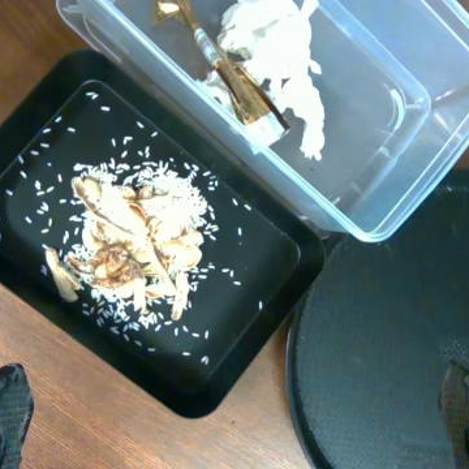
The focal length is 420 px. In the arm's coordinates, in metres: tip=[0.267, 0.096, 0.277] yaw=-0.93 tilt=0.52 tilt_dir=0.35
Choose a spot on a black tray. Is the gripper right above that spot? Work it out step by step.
Black tray: at (86, 108)
Where the gripper would land: (185, 287)
Offset right in the picture ~ -0.088 m
Offset up in the picture ~ 0.154 m
Picture right, in the arm's axes = (cos(yaw), sin(yaw)) = (cos(-0.93), sin(-0.93)) = (0.598, -0.802)
Picture up, in the arm's axes = (-sin(yaw), cos(yaw)) = (0.802, 0.598)
Move = offset right * picture right + offset up * picture up = -0.088 * (0.598, -0.802) + 0.154 * (0.802, 0.598) = (0.071, 0.163) m
Target = tip + move = (0.267, 0.096) + (0.071, 0.163) = (0.338, 0.259) m
Distance to move = sqrt(0.071**2 + 0.163**2) = 0.178 m
Lined up (within 0.02 m)? 0.178 >= 0.02, so no
